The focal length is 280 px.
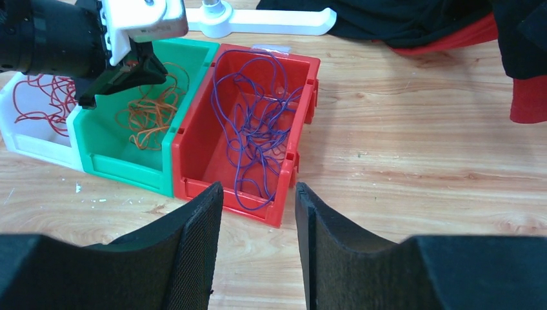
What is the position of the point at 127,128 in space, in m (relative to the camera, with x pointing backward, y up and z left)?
(-0.359, 0.032, 0.187)

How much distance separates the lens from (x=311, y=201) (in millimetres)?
112

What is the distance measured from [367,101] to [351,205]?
144mm

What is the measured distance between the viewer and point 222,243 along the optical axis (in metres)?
0.302

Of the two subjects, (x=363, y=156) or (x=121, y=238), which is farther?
(x=363, y=156)

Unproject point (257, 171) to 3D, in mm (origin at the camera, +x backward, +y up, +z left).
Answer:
(-332, -22, 17)

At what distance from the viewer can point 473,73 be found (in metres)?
0.364

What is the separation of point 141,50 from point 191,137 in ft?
0.322

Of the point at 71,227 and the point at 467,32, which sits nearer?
the point at 467,32

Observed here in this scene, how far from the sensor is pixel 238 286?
0.282 meters

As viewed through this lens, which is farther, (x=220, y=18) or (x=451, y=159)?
(x=220, y=18)

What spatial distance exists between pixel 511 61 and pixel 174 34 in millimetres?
254

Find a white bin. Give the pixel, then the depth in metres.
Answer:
(19, 139), 0.341 metres

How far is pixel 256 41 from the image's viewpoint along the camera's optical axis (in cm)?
43.1

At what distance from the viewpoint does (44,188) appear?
0.356 meters

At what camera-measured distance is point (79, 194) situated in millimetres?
347

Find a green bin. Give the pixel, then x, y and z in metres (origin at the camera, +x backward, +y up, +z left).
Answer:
[109, 165], at (-0.311, -0.013, 0.182)

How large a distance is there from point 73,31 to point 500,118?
1.465 feet

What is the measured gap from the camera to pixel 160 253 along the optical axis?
0.214 ft

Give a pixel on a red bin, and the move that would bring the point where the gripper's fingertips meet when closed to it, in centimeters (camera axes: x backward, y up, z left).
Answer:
[224,169], offset (-18.8, 0.0, 5.0)
